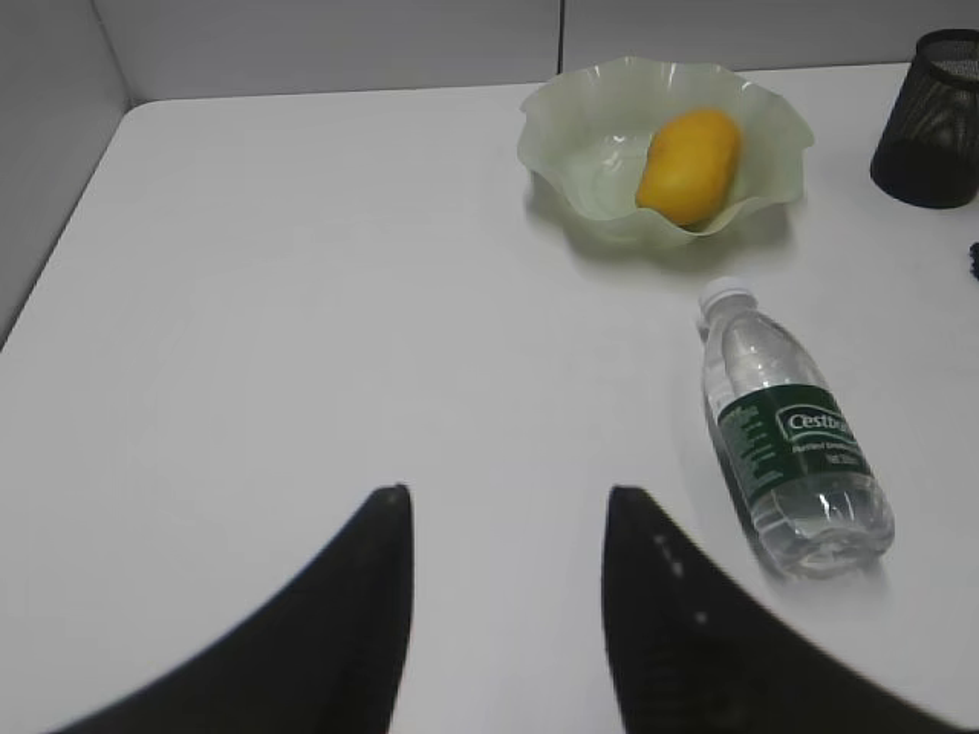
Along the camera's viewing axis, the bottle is 0.339 m out.
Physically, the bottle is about 0.173 m in length.
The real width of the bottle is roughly 0.059 m.
